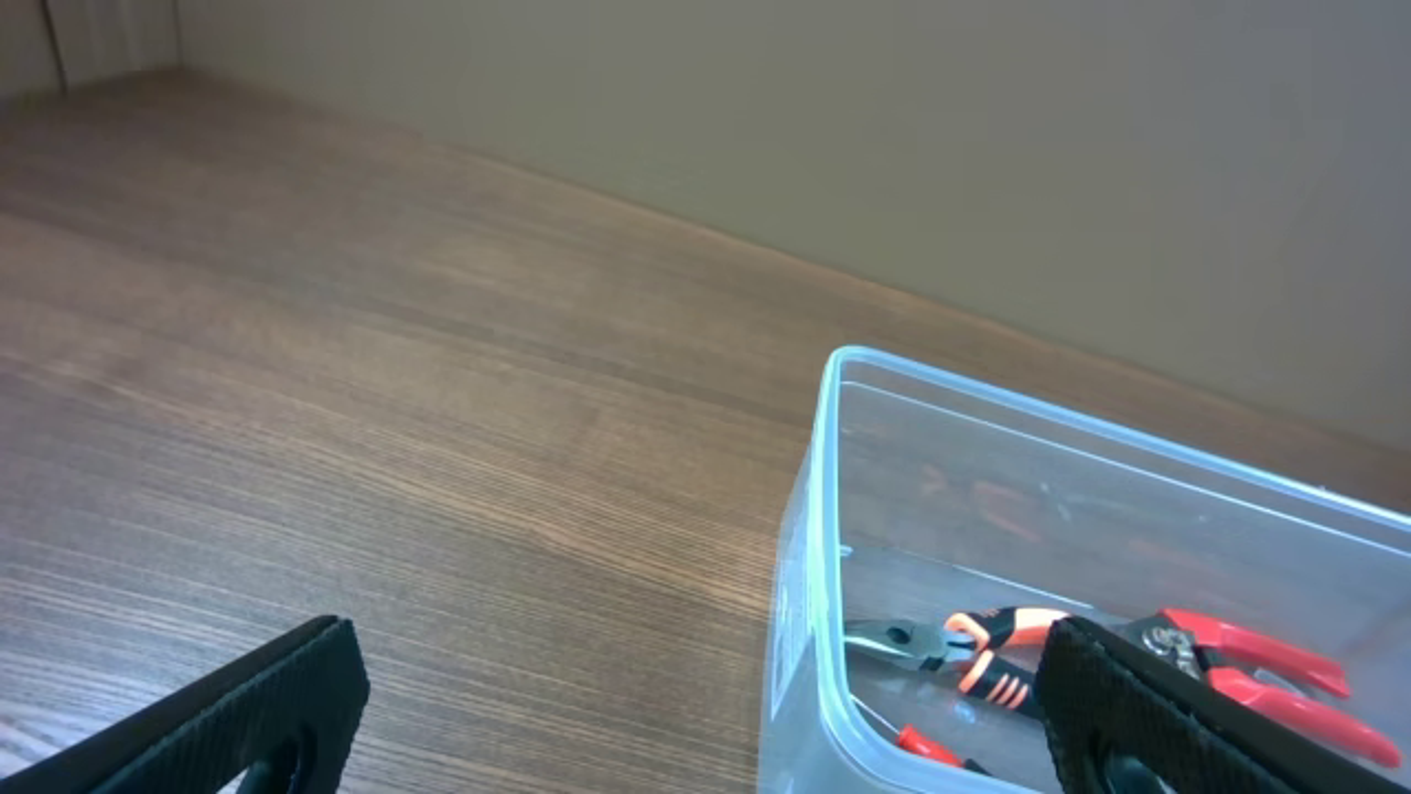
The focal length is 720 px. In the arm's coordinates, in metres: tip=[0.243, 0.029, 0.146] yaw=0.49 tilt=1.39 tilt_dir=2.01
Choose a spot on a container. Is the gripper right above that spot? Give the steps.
Container: pixel (982, 499)
Going straight down, the gripper lands: below the image
Offset right in the image ≈ 0.166 m
Offset up in the image ≈ 0.186 m
Image right, in the arm's axes = (cos(yaw), sin(yaw)) = (cos(0.49), sin(0.49)) = (0.882, 0.471)
Image up, in the arm's axes = (-sin(yaw), cos(yaw)) = (-0.471, 0.882)
Move = offset right * image right + offset up * image up = 0.166 * (0.882, 0.471) + 0.186 * (-0.471, 0.882) = (0.059, 0.242) m
Goal = tip + move = (0.243, 0.029) + (0.059, 0.242) = (0.302, 0.271) m
Distance to move = sqrt(0.059^2 + 0.242^2) = 0.249 m
Lined up (within 0.02 m)? 0.249 >= 0.02, so no
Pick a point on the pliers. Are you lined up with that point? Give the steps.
Pliers: pixel (1198, 640)
Going straight down, the gripper lands: below the image
Offset right in the image ≈ 0.277 m
Offset up in the image ≈ 0.143 m
Image right, in the arm's axes = (cos(yaw), sin(yaw)) = (cos(0.49), sin(0.49)) = (0.882, 0.471)
Image up, in the arm's axes = (-sin(yaw), cos(yaw)) = (-0.471, 0.882)
Move = offset right * image right + offset up * image up = 0.277 * (0.882, 0.471) + 0.143 * (-0.471, 0.882) = (0.177, 0.257) m
Goal = tip + move = (0.243, 0.029) + (0.177, 0.257) = (0.420, 0.286) m
Distance to move = sqrt(0.177^2 + 0.257^2) = 0.312 m
Lined up (within 0.02 m)? 0.312 >= 0.02, so no
